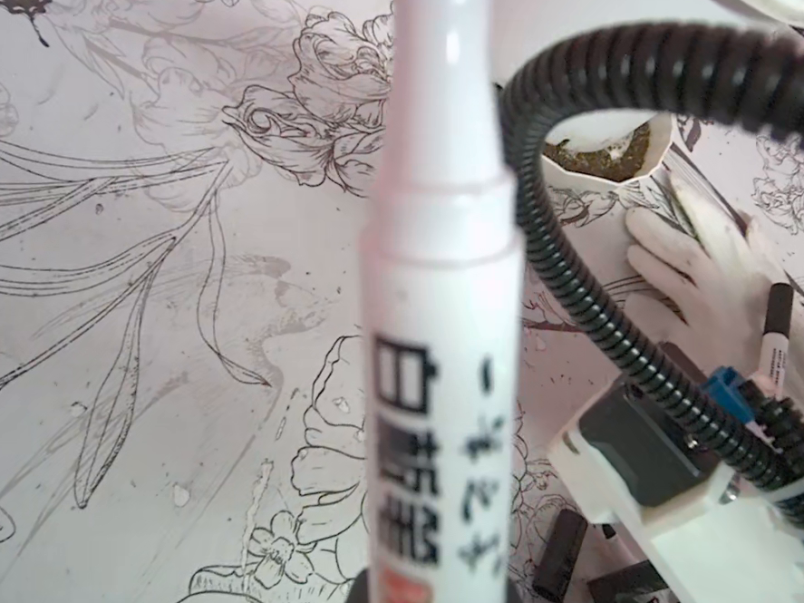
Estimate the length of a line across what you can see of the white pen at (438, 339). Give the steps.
Physical size ≈ 1.2 cm
Endpoints: (369, 339), (518, 339)
Apparent size = 518 - 369 = 149 px
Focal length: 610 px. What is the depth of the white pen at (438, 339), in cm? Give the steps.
Distance from the camera = focal length * physical size / apparent size = 610 * 1.2 / 149 = 4.9 cm
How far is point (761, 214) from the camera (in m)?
0.437
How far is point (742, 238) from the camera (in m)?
0.396
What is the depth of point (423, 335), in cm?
4.8
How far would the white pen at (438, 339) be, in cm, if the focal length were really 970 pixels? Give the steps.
Distance from the camera = focal length * physical size / apparent size = 970 * 1.2 / 149 = 7.8 cm
